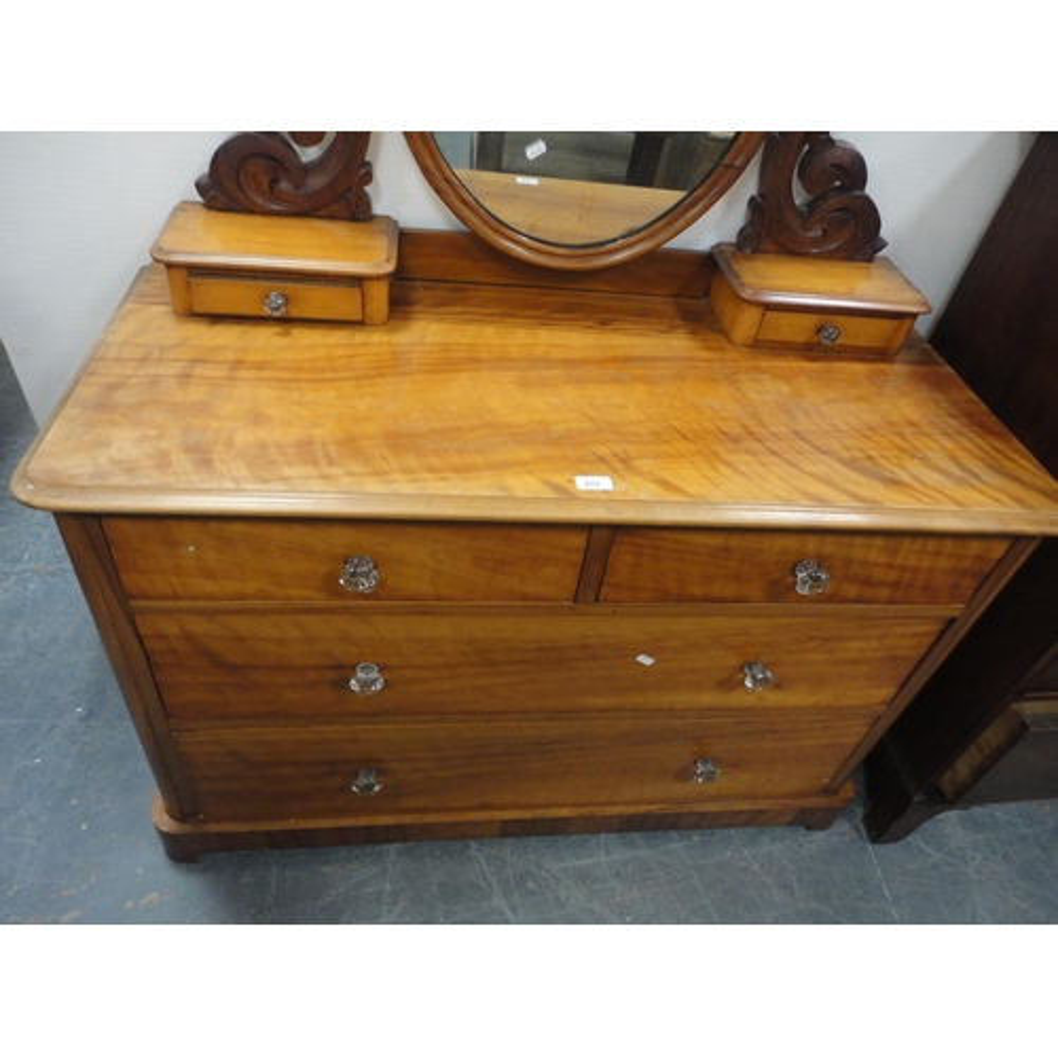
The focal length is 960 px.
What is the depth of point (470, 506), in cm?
100.1
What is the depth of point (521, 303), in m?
1.304
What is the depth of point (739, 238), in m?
1.324
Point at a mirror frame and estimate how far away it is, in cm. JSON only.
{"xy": [595, 250], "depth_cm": 128.9}
